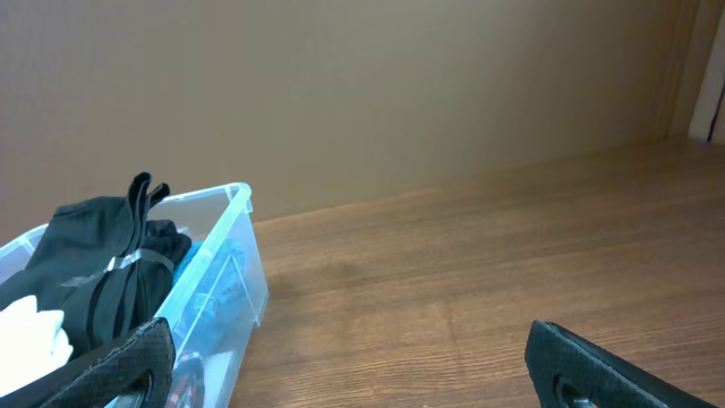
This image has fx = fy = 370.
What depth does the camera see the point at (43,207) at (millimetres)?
610 millimetres.
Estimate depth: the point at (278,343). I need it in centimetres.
36.9 centimetres.
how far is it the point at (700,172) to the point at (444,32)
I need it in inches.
15.8 inches.
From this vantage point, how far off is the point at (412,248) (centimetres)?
47.6 centimetres.
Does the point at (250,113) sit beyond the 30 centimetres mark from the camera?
Yep.
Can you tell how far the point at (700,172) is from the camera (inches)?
19.6 inches.
